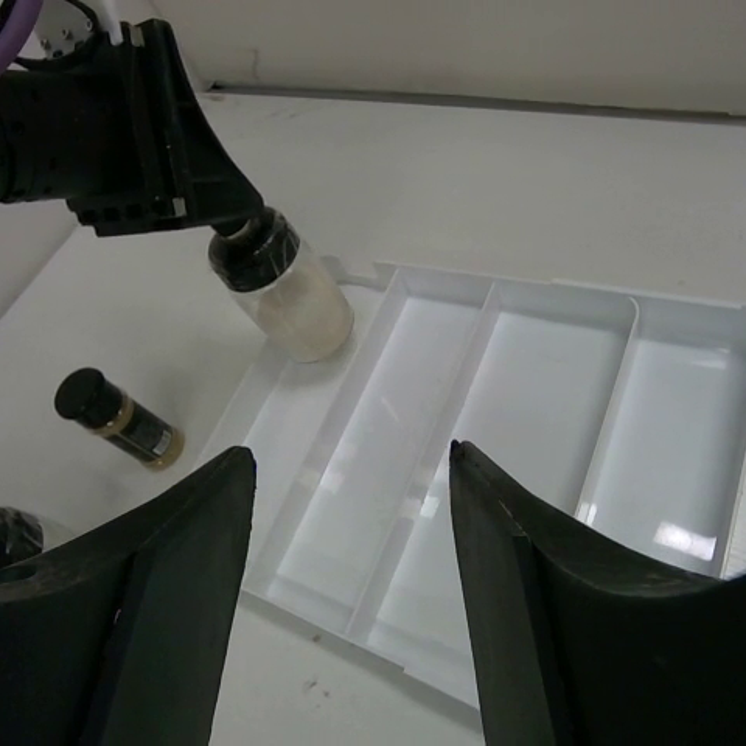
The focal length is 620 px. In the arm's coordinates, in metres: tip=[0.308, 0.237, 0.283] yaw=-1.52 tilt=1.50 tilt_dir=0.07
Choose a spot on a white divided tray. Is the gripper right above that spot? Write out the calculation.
White divided tray: pixel (610, 397)
Spot straight below the gripper: (511, 659)
Offset right in the image ≈ 0.087 m
Offset up in the image ≈ 0.153 m
Image right, in the arm's axes = (cos(yaw), sin(yaw)) = (cos(-1.52), sin(-1.52)) = (0.051, -0.999)
Image up, in the arm's axes = (-sin(yaw), cos(yaw)) = (0.999, 0.051)
Move = offset right · image right + offset up · image up = 0.087 · (0.051, -0.999) + 0.153 · (0.999, 0.051) = (0.157, -0.079) m
Goal = tip + move = (0.308, 0.237) + (0.157, -0.079) = (0.465, 0.158) m
Distance to move = √(0.157² + (-0.079)²) = 0.176 m
Lined up (within 0.02 m)? 0.176 ≥ 0.02, so no
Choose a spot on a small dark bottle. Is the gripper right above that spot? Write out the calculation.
Small dark bottle: pixel (87, 400)
Spot straight below the gripper: (511, 659)
Offset right in the image ≈ -0.249 m
Offset up in the image ≈ 0.162 m
Image right, in the arm's axes = (cos(yaw), sin(yaw)) = (cos(-1.52), sin(-1.52)) = (0.051, -0.999)
Image up, in the arm's axes = (-sin(yaw), cos(yaw)) = (0.999, 0.051)
Move = offset right · image right + offset up · image up = -0.249 · (0.051, -0.999) + 0.162 · (0.999, 0.051) = (0.149, 0.257) m
Goal = tip + move = (0.308, 0.237) + (0.149, 0.257) = (0.457, 0.494) m
Distance to move = √(0.149² + 0.257²) = 0.297 m
Lined up (within 0.02 m)? 0.297 ≥ 0.02, so no
